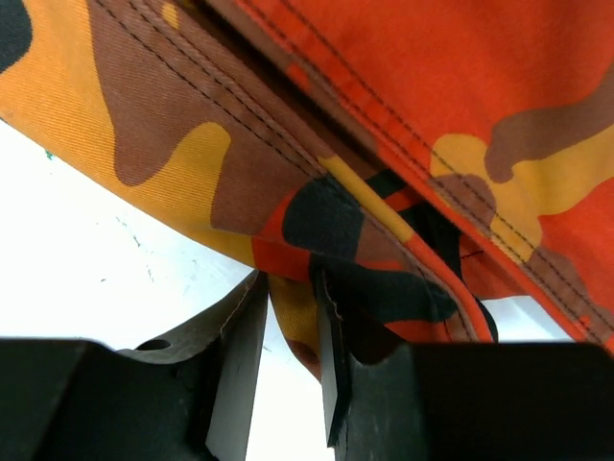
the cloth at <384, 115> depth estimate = 0.110 m
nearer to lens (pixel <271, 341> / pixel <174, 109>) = pixel <174, 109>
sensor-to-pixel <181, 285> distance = 0.166 m
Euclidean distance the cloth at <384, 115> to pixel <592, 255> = 0.099 m
